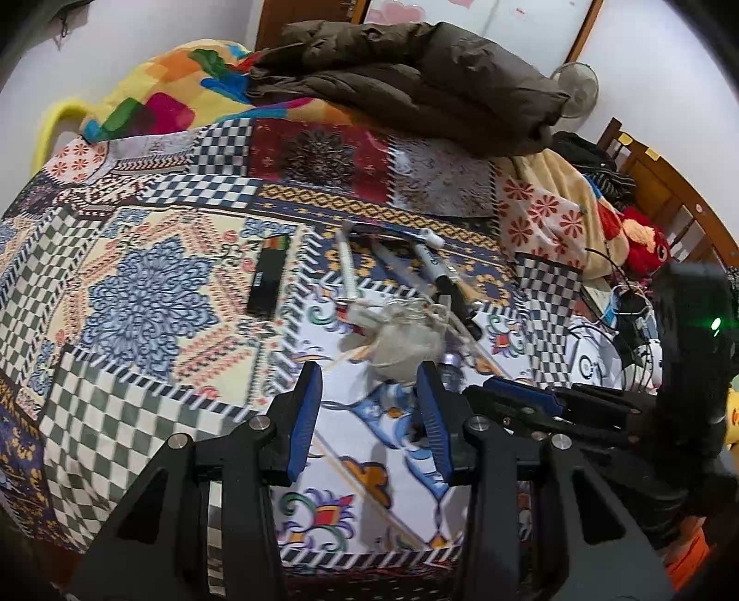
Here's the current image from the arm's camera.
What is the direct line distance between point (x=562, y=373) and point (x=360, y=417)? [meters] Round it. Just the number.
0.32
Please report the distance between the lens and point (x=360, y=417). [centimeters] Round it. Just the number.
17
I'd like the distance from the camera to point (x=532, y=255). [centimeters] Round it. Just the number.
33
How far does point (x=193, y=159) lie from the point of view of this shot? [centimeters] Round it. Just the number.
33
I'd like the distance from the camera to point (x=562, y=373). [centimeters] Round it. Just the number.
32
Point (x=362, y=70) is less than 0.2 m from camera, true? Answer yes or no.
No
